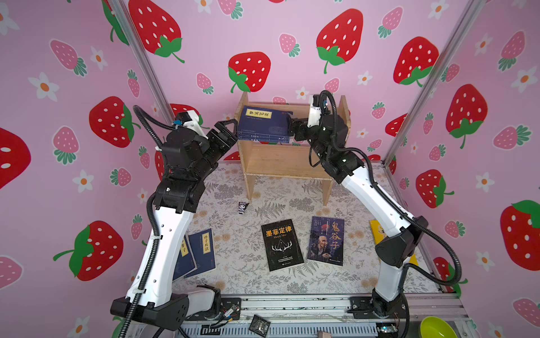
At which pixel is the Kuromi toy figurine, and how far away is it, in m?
(242, 206), 1.010 m
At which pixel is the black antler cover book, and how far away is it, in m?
(282, 248), 0.886 m
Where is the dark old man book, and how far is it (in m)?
(326, 242), 0.903 m
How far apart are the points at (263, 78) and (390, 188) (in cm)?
87.0
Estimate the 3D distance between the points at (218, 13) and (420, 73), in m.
0.857
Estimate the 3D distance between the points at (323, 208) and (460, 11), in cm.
90.6
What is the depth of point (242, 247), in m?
0.914
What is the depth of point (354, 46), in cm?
81.1
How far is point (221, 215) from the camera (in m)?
1.013
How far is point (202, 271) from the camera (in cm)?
83.0
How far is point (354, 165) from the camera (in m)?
0.541
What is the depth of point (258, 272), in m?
0.843
